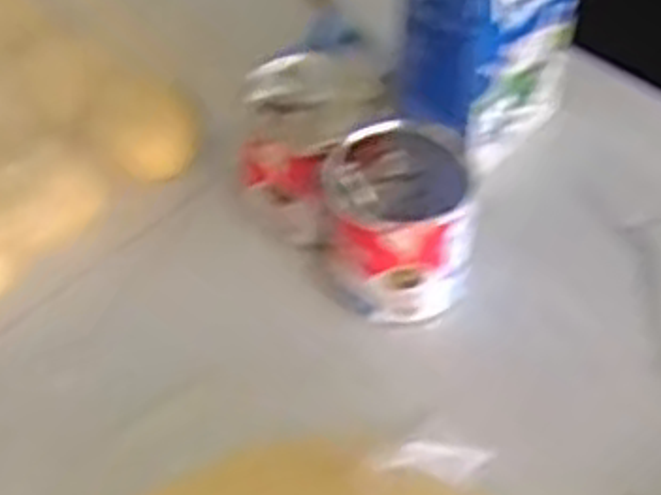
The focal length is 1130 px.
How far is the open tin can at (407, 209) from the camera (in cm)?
59.3
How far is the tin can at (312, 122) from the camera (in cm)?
62.7
